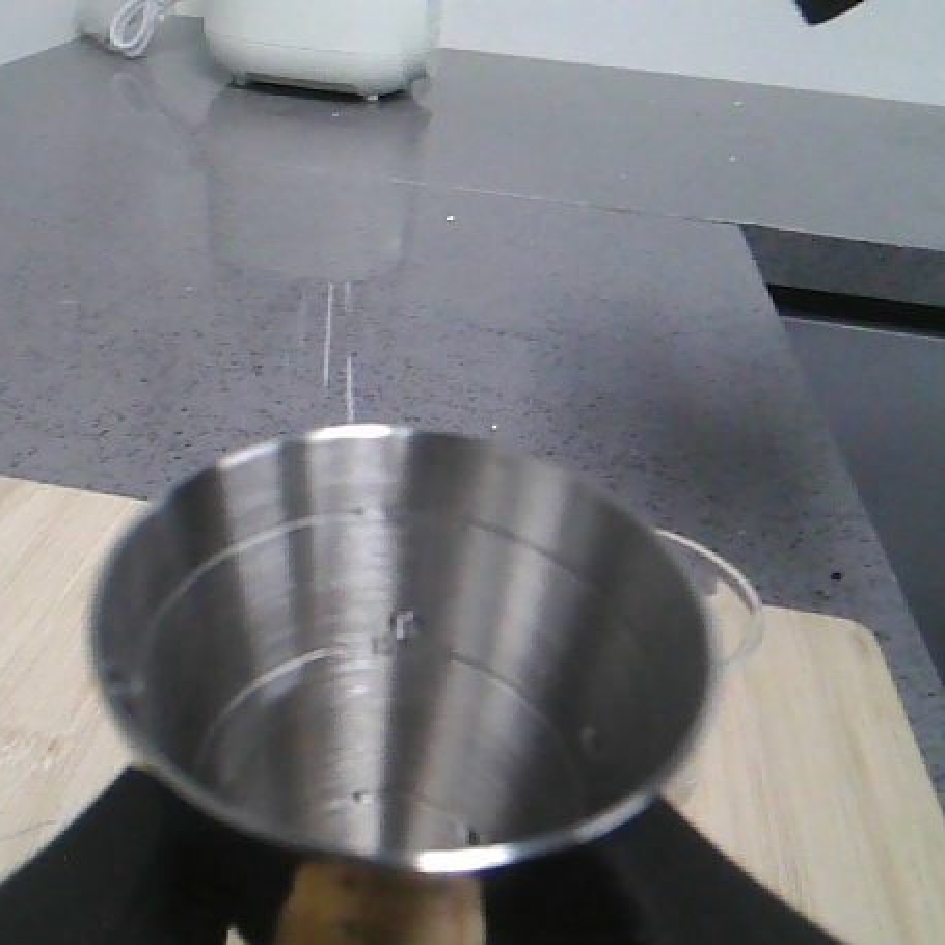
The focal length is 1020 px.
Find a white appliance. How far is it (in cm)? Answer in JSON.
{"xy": [354, 46], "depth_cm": 89.2}
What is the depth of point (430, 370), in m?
0.462
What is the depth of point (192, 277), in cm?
53.5
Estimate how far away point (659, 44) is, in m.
1.175
